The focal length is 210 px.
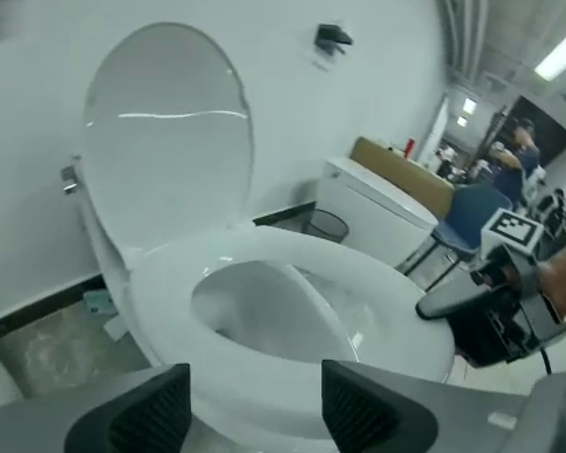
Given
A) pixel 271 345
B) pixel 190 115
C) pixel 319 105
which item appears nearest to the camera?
pixel 190 115

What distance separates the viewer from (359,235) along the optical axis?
1124mm

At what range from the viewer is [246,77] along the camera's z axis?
2.271 feet

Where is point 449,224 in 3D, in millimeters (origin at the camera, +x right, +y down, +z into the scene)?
(1165, -52, 1276)

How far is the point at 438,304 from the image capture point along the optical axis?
0.550 feet

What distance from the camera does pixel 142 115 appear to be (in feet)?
0.936

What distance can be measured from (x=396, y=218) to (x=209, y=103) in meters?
0.952

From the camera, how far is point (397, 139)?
2.473 meters

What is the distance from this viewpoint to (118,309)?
0.902 ft

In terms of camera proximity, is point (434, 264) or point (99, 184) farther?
point (434, 264)

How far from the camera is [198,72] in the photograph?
0.331 meters

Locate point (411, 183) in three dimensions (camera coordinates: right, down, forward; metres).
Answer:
(0.951, -0.342, 1.451)

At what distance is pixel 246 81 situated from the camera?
2.300ft

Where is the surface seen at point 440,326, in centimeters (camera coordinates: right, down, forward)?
(17.1, 9.9, 18.0)

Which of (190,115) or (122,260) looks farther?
(190,115)

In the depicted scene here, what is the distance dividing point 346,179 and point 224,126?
79.9 centimetres

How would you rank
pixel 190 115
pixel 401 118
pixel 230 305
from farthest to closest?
1. pixel 401 118
2. pixel 230 305
3. pixel 190 115

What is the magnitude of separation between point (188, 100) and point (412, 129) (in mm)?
3503

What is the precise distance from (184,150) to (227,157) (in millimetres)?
100

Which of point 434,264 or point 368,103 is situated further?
point 434,264

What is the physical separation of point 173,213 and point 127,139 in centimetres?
16.4

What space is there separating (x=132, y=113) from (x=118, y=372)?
692mm

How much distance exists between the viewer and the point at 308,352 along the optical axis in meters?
0.370
